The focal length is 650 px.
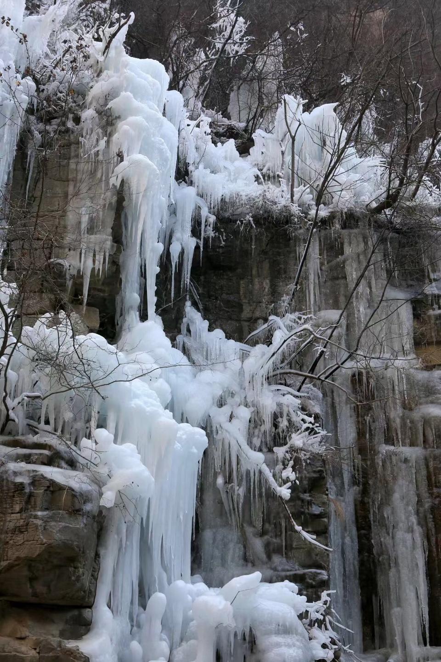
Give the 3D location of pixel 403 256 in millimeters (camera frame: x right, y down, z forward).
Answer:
(2903, -1184, 10312)

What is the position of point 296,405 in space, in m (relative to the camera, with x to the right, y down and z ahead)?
(0.94, 0.93, 8.07)

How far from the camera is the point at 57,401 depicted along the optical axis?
19.9ft

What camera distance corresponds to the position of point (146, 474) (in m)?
5.70

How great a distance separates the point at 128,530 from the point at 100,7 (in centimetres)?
1034

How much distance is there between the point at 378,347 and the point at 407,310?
83 centimetres

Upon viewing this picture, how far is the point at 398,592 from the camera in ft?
26.7

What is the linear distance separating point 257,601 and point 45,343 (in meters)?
3.12

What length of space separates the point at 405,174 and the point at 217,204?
9.19 ft

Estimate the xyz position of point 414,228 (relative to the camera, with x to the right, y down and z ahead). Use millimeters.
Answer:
(3096, -1642, 10398)

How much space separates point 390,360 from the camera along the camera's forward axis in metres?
8.64

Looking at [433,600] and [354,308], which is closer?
[433,600]

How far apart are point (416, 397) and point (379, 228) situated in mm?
2855

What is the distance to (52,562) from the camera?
4.96 meters

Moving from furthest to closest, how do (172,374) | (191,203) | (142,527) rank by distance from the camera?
(191,203), (172,374), (142,527)

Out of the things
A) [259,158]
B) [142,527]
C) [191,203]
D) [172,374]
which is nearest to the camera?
[142,527]

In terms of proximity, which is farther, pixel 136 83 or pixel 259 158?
pixel 259 158

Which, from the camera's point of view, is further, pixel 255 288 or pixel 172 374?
pixel 255 288

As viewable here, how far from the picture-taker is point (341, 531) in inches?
332

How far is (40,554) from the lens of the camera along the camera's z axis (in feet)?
16.1

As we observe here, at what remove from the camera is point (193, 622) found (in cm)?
588

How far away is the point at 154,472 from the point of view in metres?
6.16

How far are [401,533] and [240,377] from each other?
9.54ft
